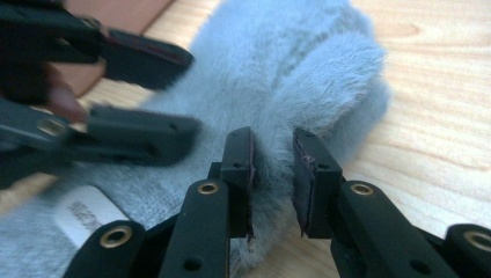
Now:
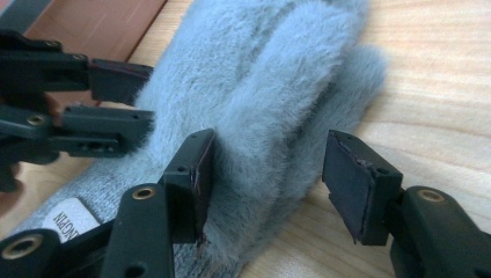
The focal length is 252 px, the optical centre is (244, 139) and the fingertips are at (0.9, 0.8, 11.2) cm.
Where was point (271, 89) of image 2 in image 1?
[298, 102]
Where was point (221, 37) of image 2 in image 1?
[263, 47]
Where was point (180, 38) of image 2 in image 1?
[218, 36]
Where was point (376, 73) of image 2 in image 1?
[383, 103]
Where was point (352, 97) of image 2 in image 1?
[363, 120]
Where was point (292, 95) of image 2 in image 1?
[314, 113]
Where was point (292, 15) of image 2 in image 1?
[330, 41]
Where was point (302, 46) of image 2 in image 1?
[333, 71]
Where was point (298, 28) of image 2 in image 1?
[333, 53]
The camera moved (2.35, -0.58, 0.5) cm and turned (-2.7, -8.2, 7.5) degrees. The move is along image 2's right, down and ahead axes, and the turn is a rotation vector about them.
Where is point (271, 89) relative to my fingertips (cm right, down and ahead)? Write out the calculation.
Same point in image 1: (298, 102)
Lens distortion: small
Without the rotation = (298, 102) rotated by (2.7, 8.2, -7.5) degrees = (331, 78)
Parallax in x = 331 − 271 = 60 px
Pixels from centre = 331 − 244 = 87 px
Depth = (focal length × move right − pixels from centre × move ahead) ÷ parallax = (252 × 2.35 − 87 × 0.5) ÷ 60 = (592.2 − 43.5) ÷ 60 = 548.7 ÷ 60 = 9.1 cm
Right of the camera = (x − centre x) × depth ÷ focal length = (271 − 244) × 9.1 ÷ 252 = 1.0 cm
Down from the camera = (y − centre y) × depth ÷ focal length = (89 − 139) × 9.1 ÷ 252 = -1.8 cm
Offset = (right, down, depth) − fingertips = (1.0, -1.8, 9.1) − (0.9, 0.8, 11.2) = (0.1, -2.6, -2.1) cm
Would closing now pinch that exact spot? no
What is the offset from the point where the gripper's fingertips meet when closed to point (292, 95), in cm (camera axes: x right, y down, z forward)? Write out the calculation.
Same point in image 1: (314, 113)
Lens distortion: small
Without the rotation = (314, 113) rotated by (2.7, 8.2, -7.5) degrees = (350, 87)
Parallax in x = 350 − 292 = 58 px
Pixels from centre = 350 − 244 = 106 px
Depth = (focal length × move right − pixels from centre × move ahead) ÷ parallax = (252 × 2.35 − 106 × 0.5) ÷ 58 = (592.2 − 53) ÷ 58 = 539.2 ÷ 58 = 9.3 cm
Right of the camera = (x − centre x) × depth ÷ focal length = (292 − 244) × 9.3 ÷ 252 = 1.8 cm
Down from the camera = (y − centre y) × depth ÷ focal length = (95 − 139) × 9.3 ÷ 252 = -1.6 cm
Offset = (right, down, depth) − fingertips = (1.8, -1.6, 9.3) − (0.9, 0.8, 11.2) = (0.9, -2.4, -1.9) cm
Would closing now pinch that exact spot? no
